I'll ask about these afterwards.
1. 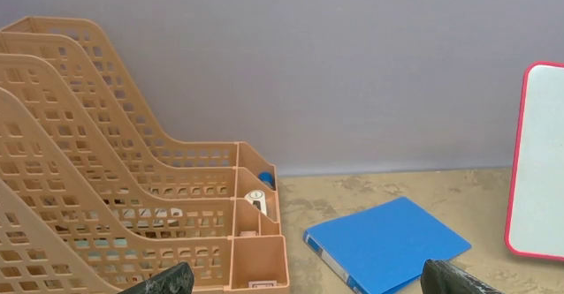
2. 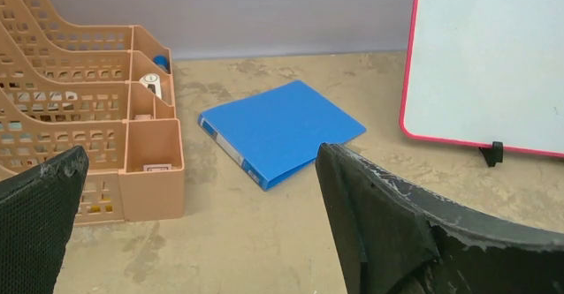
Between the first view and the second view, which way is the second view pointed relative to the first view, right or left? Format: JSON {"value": "right"}
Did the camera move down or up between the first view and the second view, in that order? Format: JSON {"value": "down"}
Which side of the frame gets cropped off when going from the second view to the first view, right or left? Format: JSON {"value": "right"}
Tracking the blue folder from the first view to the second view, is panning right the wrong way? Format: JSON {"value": "yes"}
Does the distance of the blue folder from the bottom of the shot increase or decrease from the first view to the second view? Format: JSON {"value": "increase"}
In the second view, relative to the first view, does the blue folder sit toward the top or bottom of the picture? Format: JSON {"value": "top"}
